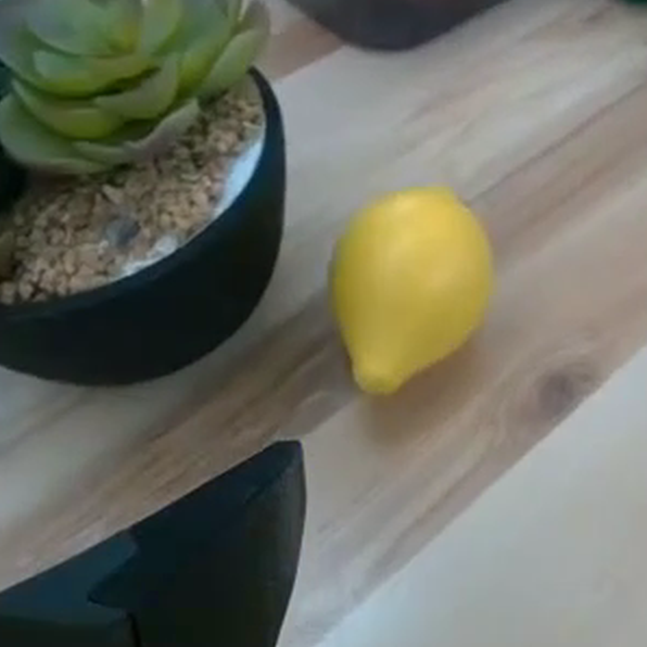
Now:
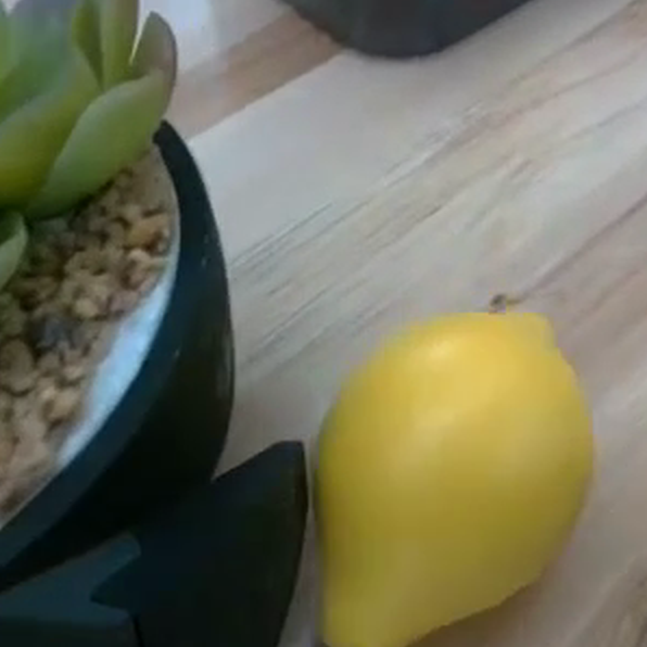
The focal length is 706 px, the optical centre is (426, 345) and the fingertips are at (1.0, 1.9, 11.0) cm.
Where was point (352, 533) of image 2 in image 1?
[359, 294]
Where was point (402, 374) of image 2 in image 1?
[388, 218]
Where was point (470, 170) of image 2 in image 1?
[436, 125]
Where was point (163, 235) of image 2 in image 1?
[259, 116]
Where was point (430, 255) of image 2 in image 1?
[408, 177]
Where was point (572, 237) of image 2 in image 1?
[503, 167]
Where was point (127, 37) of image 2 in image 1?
[238, 10]
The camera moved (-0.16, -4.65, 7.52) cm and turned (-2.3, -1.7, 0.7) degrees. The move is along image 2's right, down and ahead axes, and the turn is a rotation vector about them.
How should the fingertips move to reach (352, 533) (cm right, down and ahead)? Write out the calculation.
Same point in image 1: (359, 294)
Lens distortion: small
Without the rotation = (359, 294) rotated by (2.3, 1.7, -0.7) degrees = (379, 266)
Parallax in y = 266 - 533 = -267 px
Pixels from centre = 266 - 345 = -79 px
Depth = (focal length * move down - pixels from centre * move ahead) / parallax = (706 * (-4.65) - (-79) * 7.52) / (-267) = (-3282.9 - (-594.08)) / (-267) = -2688.82 / (-267) = 10.1 cm
Right of the camera = (x - centre x) * depth / focal length = (352 - 426) * 10.1 / 706 = -1.1 cm
Down from the camera = (y - centre y) * depth / focal length = (533 - 345) * 10.1 / 706 = 2.7 cm
From the fingertips = (right, down, depth) - fingertips = (-1.1, 2.7, 10.1) - (1.0, 1.9, 11.0) = (-2.1, 0.8, -0.9) cm
If I closed now, would that point be between the fingertips? maybe
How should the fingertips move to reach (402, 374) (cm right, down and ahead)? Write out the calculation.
Same point in image 1: (388, 218)
Lens distortion: small
Without the rotation = (388, 218) rotated by (2.3, 1.7, -0.7) degrees = (407, 189)
Parallax in y = 189 - 374 = -185 px
Pixels from centre = 189 - 345 = -156 px
Depth = (focal length * move down - pixels from centre * move ahead) / parallax = (706 * (-4.65) - (-156) * 7.52) / (-185) = (-3282.9 - (-1173.12)) / (-185) = -2109.78 / (-185) = 11.4 cm
Right of the camera = (x - centre x) * depth / focal length = (402 - 426) * 11.4 / 706 = -0.4 cm
Down from the camera = (y - centre y) * depth / focal length = (374 - 345) * 11.4 / 706 = 0.5 cm
From the fingertips = (right, down, depth) - fingertips = (-0.4, 0.5, 11.4) - (1.0, 1.9, 11.0) = (-1.4, -1.4, 0.4) cm
If I closed now, would that point be between the fingertips? maybe
